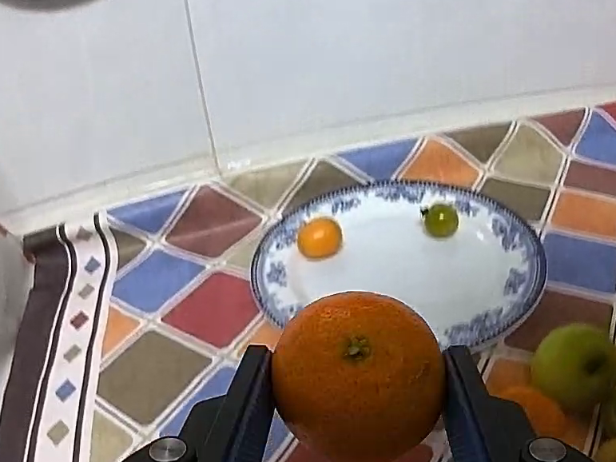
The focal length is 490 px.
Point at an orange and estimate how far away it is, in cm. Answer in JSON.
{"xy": [359, 373], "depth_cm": 9.1}
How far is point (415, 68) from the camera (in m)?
0.47
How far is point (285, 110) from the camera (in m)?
0.44
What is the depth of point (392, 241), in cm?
40.1
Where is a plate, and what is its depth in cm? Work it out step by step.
Pixel: (474, 283)
Opposite edges: (260, 242), (545, 278)
Span in pixels = √((545 - 260)² + (278 - 242)²) = 287 px
Real span ≈ 22.2 cm
Distance from the camera = focal length · real span / span in pixels = 490 · 22.2 / 287 = 37.9 cm
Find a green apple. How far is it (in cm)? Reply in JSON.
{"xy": [577, 359], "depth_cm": 23.2}
